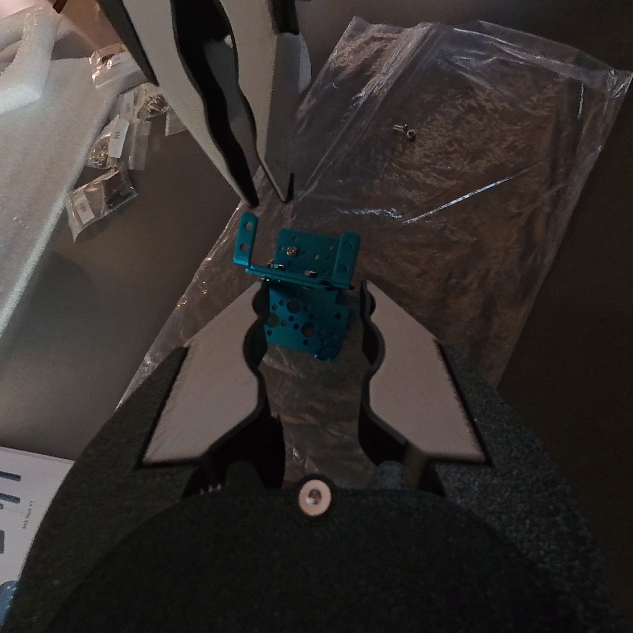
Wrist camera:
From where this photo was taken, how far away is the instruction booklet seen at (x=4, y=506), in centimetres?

17.7 centimetres.

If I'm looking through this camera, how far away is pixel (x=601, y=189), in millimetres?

139 millimetres.

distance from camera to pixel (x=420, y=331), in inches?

3.9 inches.

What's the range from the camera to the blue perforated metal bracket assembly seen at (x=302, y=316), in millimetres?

143 millimetres.

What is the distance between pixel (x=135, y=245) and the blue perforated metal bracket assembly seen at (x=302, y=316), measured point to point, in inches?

5.7 inches.

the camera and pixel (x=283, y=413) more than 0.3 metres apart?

No.

